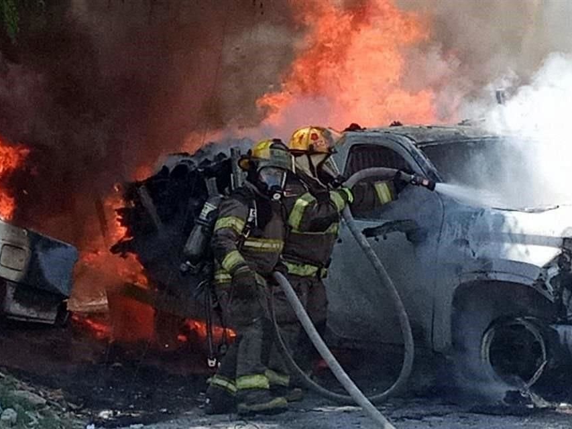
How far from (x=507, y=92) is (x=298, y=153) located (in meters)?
3.95

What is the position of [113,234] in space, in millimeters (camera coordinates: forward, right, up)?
(23322, -1855, -220)

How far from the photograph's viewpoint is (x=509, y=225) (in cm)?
1475

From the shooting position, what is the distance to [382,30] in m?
30.6

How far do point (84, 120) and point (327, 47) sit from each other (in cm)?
437

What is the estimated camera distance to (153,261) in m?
18.9

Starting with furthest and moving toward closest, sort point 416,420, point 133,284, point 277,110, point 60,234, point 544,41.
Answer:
point 544,41 → point 277,110 → point 60,234 → point 133,284 → point 416,420

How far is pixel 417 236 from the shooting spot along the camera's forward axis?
51.4ft

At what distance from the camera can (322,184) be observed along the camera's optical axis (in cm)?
1563

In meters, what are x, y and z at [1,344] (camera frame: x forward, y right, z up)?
(18.13, -2.38, -1.09)

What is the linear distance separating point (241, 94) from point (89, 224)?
6299mm

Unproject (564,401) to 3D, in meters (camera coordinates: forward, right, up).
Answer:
(14.93, 1.91, -1.29)

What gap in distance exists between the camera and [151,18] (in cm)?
2770

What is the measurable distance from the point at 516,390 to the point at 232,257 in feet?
6.96

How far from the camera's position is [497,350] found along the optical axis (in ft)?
48.9

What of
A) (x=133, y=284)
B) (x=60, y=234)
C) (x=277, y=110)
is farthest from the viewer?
(x=277, y=110)

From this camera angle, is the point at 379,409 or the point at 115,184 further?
the point at 115,184

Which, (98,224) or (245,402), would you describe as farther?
(98,224)

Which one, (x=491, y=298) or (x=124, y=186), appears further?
(x=124, y=186)

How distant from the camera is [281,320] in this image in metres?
15.8

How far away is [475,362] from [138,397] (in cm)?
274

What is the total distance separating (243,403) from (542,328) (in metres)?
2.12

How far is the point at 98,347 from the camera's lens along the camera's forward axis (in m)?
19.0
